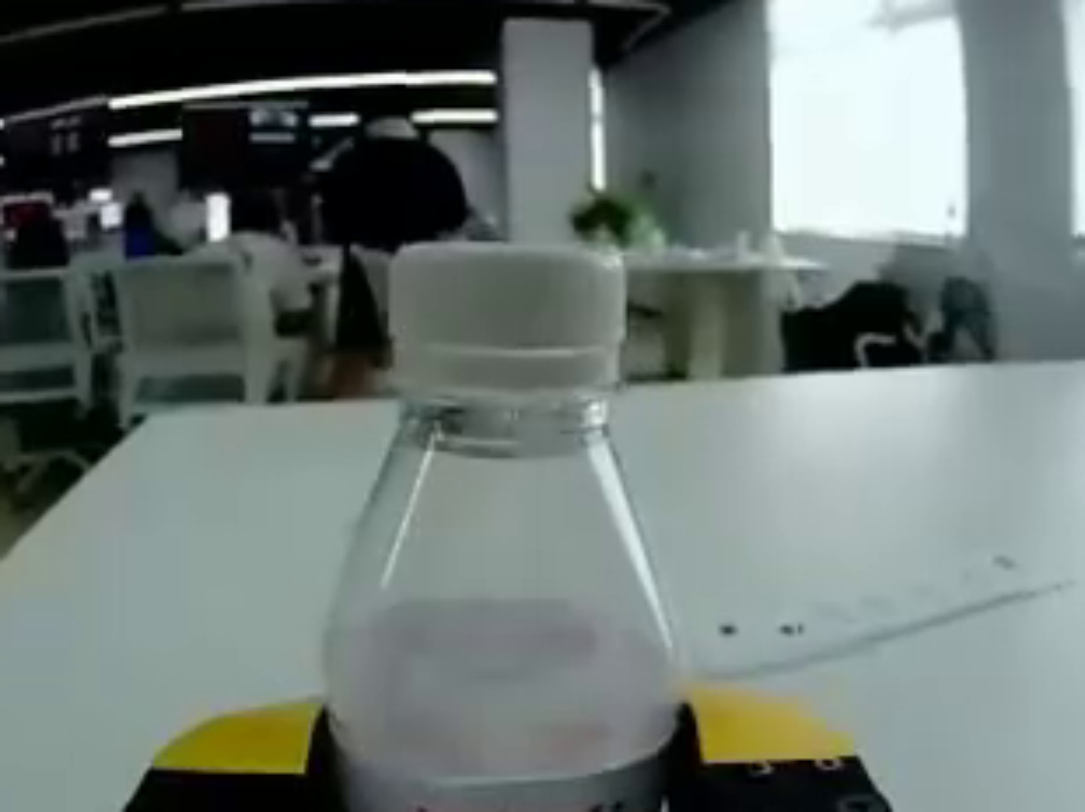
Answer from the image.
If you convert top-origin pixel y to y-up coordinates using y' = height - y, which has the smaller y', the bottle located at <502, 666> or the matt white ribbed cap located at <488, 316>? the bottle
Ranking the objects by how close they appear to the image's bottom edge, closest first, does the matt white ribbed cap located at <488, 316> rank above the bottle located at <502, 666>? no
